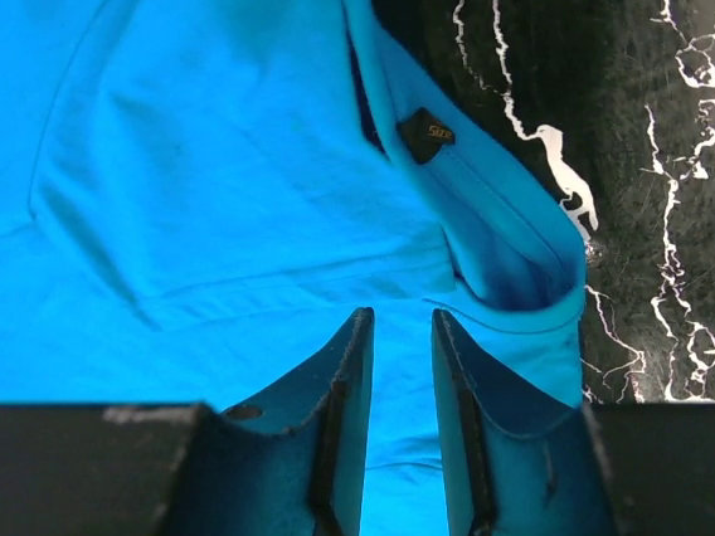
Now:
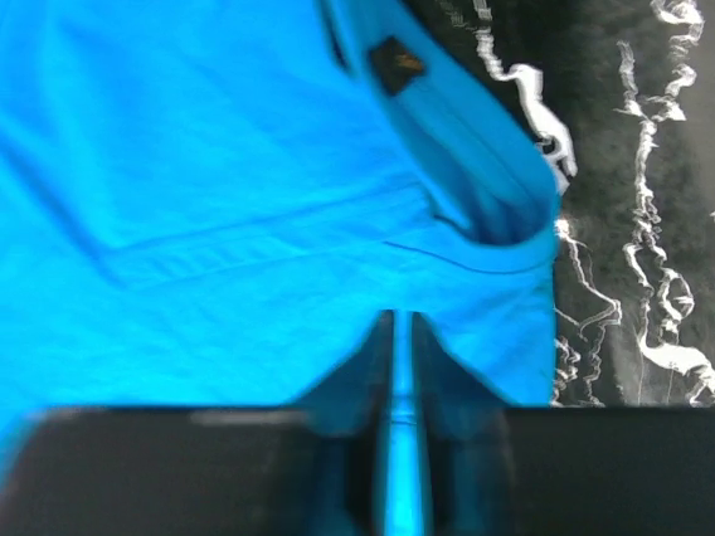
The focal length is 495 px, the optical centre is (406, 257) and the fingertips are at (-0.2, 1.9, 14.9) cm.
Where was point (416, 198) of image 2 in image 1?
[440, 262]
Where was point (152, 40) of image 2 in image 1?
[194, 110]
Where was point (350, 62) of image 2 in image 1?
[380, 133]
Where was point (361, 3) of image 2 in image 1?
[394, 80]
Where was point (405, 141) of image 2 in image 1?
[433, 206]
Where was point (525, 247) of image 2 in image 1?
[553, 310]
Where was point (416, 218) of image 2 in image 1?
[438, 281]
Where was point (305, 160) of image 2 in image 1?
[333, 219]
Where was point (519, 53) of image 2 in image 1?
[543, 115]
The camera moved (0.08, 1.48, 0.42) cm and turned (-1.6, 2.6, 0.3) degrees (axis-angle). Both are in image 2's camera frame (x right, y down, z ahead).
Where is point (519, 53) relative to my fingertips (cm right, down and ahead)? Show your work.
Same point in image 1: (543, 115)
Lens distortion: small
Without the rotation = (543, 115) rotated by (1.6, -2.6, -0.3) degrees = (519, 101)
Parallax in y = 101 - 53 = 48 px
Pixels from centre = 101 - 257 = -156 px
Depth = (focal length * move down - pixels from centre * move ahead) / parallax = (495 * 1.48 - (-156) * 0.42) / 48 = (732.6 - (-65.52)) / 48 = 798.12 / 48 = 16.6 cm
Right of the camera = (x - centre x) * depth / focal length = (519 - 406) * 16.6 / 495 = 3.8 cm
Down from the camera = (y - centre y) * depth / focal length = (53 - 257) * 16.6 / 495 = -6.8 cm
Offset = (right, down, depth) - fingertips = (3.8, -6.8, 16.6) - (-0.2, 1.9, 14.9) = (4.0, -8.7, 1.7) cm
Would closing now pinch that exact spot? no
